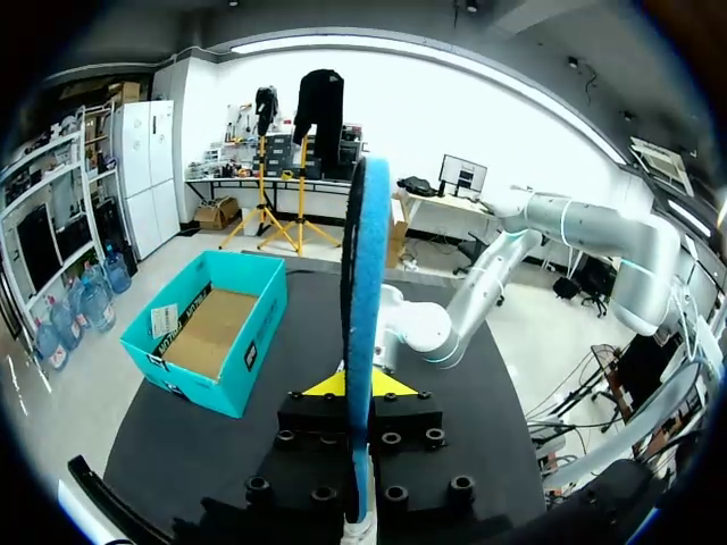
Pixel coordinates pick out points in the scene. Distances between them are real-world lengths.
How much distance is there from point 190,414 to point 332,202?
119.10 inches

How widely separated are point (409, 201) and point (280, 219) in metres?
1.83

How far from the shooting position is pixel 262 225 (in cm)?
287.0

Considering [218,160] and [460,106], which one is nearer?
[460,106]

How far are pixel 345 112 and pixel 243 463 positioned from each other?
313.9 cm

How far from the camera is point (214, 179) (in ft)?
7.81

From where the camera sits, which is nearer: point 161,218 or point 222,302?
point 222,302

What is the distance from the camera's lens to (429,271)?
8.495ft

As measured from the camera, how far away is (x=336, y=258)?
2.53 m

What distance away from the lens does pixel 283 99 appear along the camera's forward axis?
7.567ft

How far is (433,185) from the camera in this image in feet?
9.27

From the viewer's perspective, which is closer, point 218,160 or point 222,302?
point 222,302

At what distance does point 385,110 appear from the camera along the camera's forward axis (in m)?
2.35

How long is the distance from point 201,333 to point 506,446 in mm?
836

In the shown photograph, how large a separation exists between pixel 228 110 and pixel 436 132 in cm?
280.5

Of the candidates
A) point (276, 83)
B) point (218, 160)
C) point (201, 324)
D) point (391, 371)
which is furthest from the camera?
point (218, 160)

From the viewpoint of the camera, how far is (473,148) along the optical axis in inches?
98.13

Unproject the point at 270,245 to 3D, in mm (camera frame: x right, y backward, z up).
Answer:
(-1029, -2584, 371)

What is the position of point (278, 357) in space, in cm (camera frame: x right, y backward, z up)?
(-20.5, -55.2, -19.6)

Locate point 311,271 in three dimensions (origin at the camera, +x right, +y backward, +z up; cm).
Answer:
(-18.6, -89.0, 2.4)

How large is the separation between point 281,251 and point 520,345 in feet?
8.57

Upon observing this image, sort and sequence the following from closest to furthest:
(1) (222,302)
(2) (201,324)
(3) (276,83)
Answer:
(2) (201,324) → (1) (222,302) → (3) (276,83)

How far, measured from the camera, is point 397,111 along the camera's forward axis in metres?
2.35
